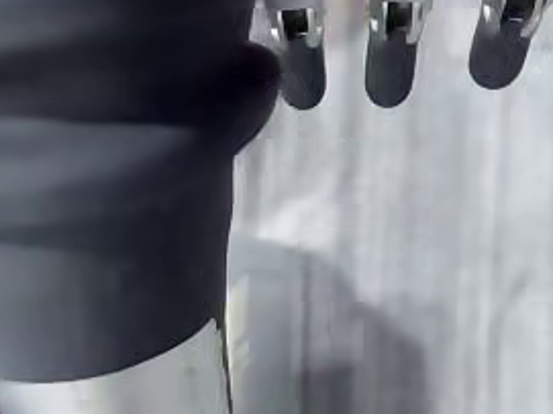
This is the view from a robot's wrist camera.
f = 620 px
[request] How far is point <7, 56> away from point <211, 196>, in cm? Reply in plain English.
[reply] From point <7, 56> to point <211, 196> it is 2.2 centimeters.
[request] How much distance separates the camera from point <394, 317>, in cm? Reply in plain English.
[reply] Seen from the camera, point <394, 317> lies at a depth of 60.4 centimeters.
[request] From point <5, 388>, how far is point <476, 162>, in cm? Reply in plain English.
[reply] From point <5, 388> to point <476, 162> it is 56.7 centimeters.
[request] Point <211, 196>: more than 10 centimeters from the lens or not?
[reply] no
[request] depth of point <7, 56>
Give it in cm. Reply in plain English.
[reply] The distance from the camera to point <7, 56> is 5.2 centimeters.
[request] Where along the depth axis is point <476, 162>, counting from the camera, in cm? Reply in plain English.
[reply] In camera coordinates, point <476, 162> has a depth of 58.4 centimeters.
